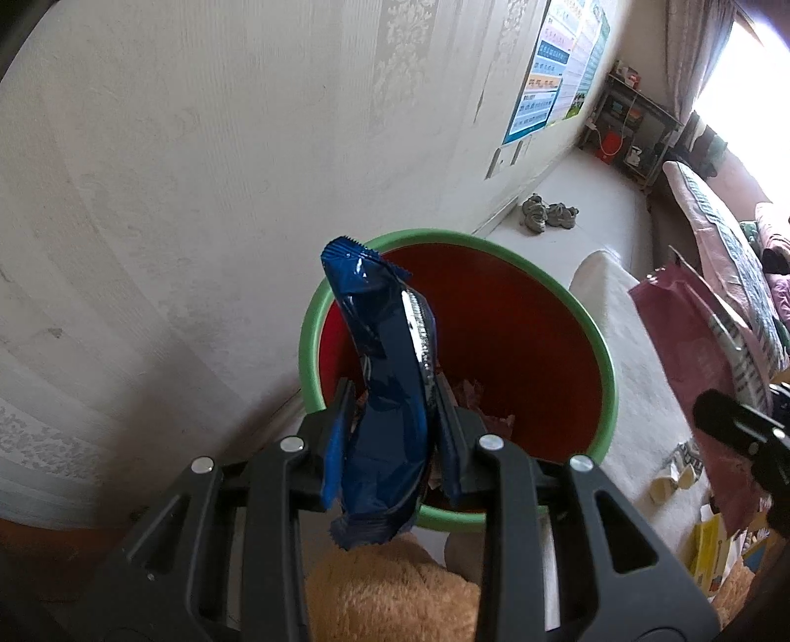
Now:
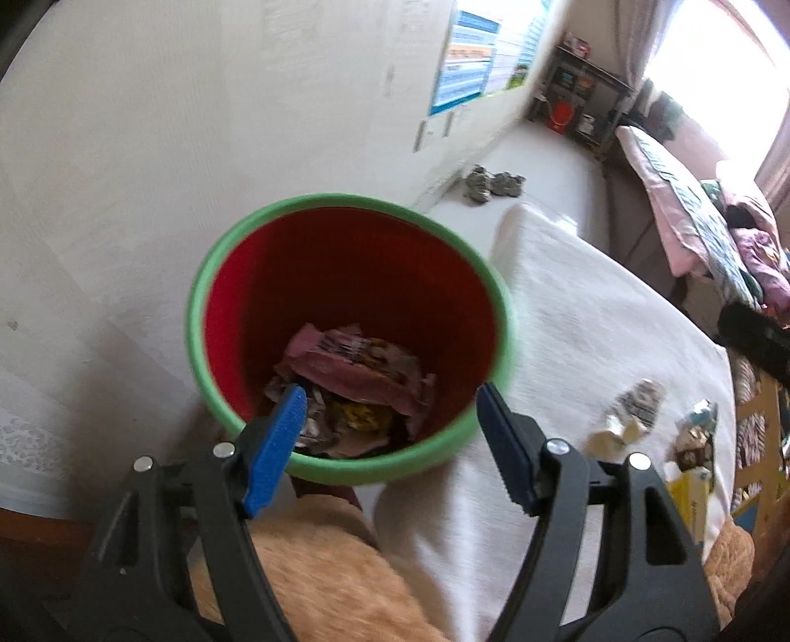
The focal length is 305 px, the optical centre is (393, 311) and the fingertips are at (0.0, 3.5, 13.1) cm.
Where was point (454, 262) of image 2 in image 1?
[551, 307]
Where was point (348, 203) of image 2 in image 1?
[454, 240]
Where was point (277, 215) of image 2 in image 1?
[391, 247]
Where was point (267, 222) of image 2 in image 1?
[381, 253]
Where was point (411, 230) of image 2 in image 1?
[509, 271]
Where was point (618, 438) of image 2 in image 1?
[675, 484]
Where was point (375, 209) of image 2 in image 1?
[478, 247]
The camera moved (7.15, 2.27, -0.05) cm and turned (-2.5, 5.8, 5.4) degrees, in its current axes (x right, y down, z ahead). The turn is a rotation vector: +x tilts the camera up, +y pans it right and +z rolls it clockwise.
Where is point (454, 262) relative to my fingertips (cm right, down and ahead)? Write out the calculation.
In image 1: (551, 307)
Lens distortion: too large to triangulate
Estimated depth ≈ 27.2 cm
Right of the camera = (x - centre x) * depth / focal length = (454 - 393) * 27.2 / 305 = 5.4 cm
Down from the camera = (y - centre y) * depth / focal length = (262 - 311) * 27.2 / 305 = -4.4 cm
From the fingertips = (right, down, depth) - fingertips = (5.4, -4.4, 27.2) - (0.0, 3.5, 13.1) = (5.4, -7.9, 14.1) cm
Between the fingers? no
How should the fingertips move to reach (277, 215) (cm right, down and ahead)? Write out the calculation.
In image 1: (391, 247)
Lens distortion: too large to triangulate
Estimated depth ≈ 25.0 cm
Right of the camera ≈ -10.4 cm
Down from the camera ≈ -8.6 cm
From the fingertips = (right, down, depth) - fingertips = (-10.4, -8.6, 25.0) - (0.0, 3.5, 13.1) = (-10.4, -12.1, 11.9) cm
Between the fingers? no
